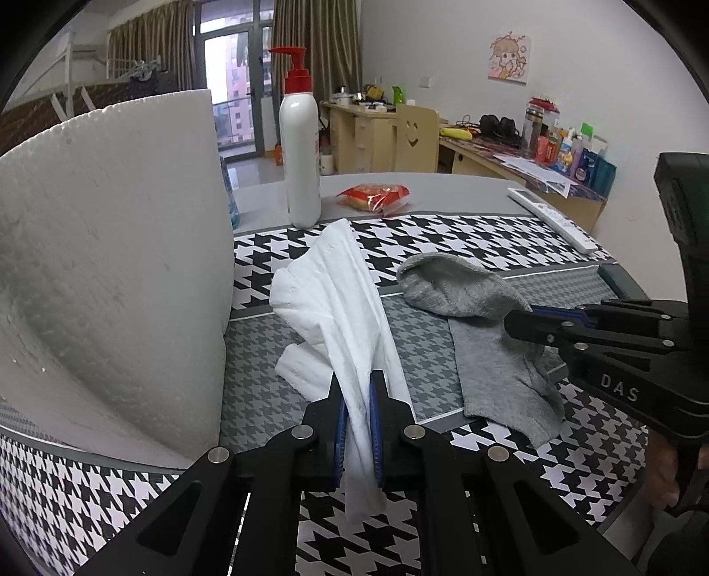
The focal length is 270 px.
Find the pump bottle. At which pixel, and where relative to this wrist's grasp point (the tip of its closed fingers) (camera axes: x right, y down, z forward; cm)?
(300, 155), offset (-5.1, -17.6, 9.1)

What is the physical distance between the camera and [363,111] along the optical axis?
1401mm

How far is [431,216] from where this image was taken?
30.8cm

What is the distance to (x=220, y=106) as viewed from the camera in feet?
7.98

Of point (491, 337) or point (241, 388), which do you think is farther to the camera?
point (491, 337)

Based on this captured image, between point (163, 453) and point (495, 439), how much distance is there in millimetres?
171

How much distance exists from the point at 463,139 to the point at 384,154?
800mm

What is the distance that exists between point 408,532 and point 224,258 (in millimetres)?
200

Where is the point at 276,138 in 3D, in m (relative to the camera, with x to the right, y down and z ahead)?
(-1.020, -2.167, 2.908)

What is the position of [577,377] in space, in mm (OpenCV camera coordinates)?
(97, 30, 87)

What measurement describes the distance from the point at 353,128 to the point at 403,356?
2.36 meters

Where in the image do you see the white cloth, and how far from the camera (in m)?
[341,301], 0.134 m

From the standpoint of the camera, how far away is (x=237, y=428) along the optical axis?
0.13 m

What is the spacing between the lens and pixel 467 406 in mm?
141

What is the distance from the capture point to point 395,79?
1821 millimetres

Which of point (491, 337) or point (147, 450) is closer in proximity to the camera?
point (147, 450)

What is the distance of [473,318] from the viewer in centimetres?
19.1

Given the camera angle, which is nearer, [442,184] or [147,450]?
[147,450]

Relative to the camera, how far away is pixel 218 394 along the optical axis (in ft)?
0.44

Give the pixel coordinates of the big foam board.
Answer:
(111, 265)
